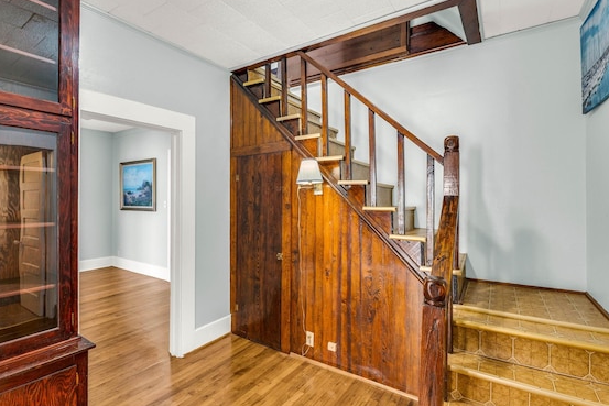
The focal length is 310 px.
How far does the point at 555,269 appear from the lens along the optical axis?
2.81 metres

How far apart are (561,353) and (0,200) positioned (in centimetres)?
325

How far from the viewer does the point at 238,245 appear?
11.2ft

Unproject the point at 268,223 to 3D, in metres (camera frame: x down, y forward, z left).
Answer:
(0.21, 3.16, 0.37)

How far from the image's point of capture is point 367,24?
8.25ft

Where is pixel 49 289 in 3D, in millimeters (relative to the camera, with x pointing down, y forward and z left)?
(459, 1618, 1355)

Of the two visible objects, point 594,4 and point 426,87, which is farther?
point 426,87

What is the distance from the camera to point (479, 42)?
296 cm

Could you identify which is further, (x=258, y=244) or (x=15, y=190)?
(x=258, y=244)

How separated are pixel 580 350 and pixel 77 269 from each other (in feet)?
9.69

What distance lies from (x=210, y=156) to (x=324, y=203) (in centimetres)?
131

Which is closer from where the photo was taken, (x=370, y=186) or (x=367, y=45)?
(x=370, y=186)

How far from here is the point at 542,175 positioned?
2823 millimetres

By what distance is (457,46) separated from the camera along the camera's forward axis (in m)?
3.10

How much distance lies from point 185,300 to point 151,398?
820 millimetres

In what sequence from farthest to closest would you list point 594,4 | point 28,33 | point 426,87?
point 426,87 → point 594,4 → point 28,33

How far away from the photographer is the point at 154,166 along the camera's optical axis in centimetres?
572

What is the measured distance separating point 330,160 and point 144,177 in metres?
4.57

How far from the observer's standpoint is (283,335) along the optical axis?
3051 millimetres

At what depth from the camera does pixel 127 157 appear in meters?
6.16

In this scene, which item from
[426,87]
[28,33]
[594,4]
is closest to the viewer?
[28,33]

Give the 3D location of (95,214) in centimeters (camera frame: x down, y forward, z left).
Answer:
(22, 615, 422)

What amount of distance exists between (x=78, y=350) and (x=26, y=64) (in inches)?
59.5
